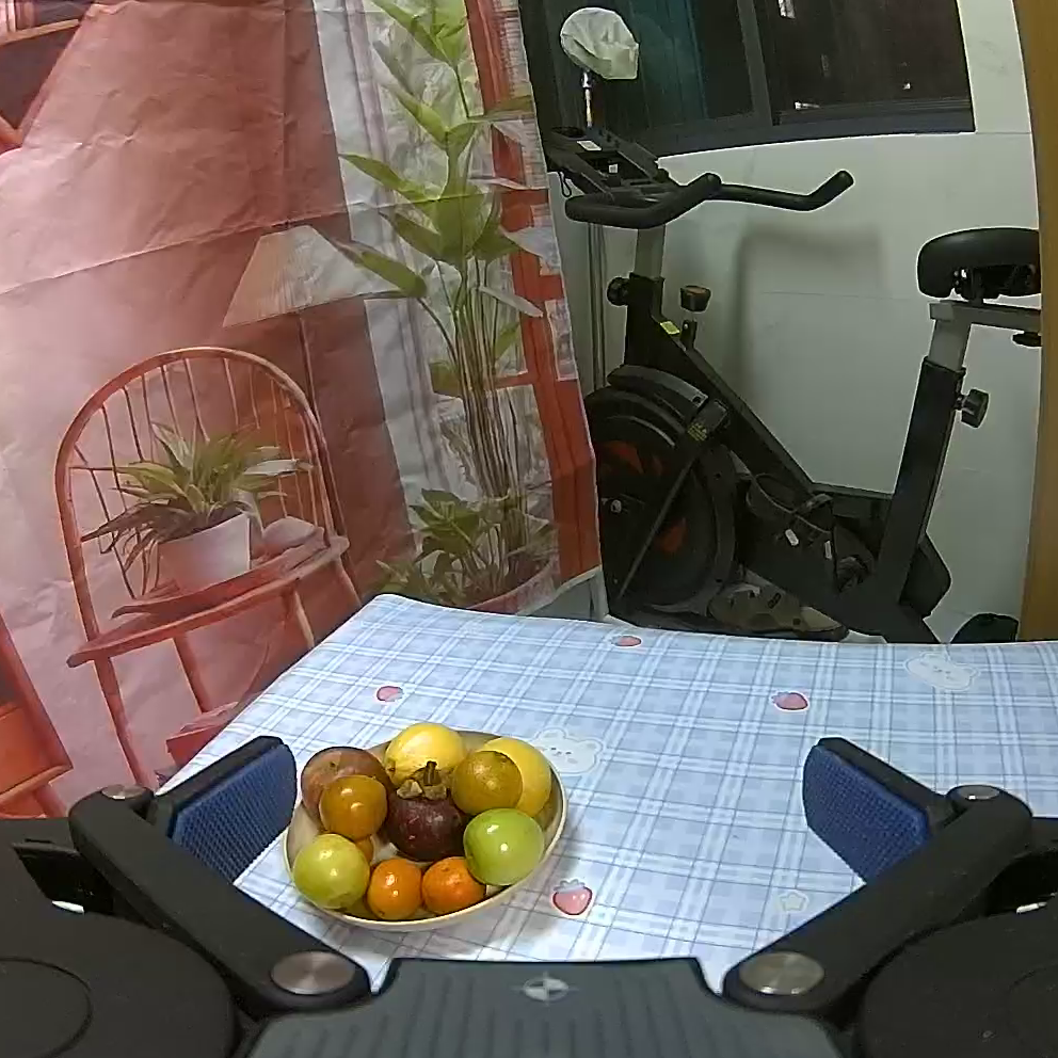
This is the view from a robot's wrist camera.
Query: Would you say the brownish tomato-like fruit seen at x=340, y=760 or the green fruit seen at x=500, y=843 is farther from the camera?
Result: brownish tomato-like fruit
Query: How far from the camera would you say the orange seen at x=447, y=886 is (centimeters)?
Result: 43.5
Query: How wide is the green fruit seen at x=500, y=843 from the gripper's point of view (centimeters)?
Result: 4.5
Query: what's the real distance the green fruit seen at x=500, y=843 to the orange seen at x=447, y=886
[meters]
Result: 0.046
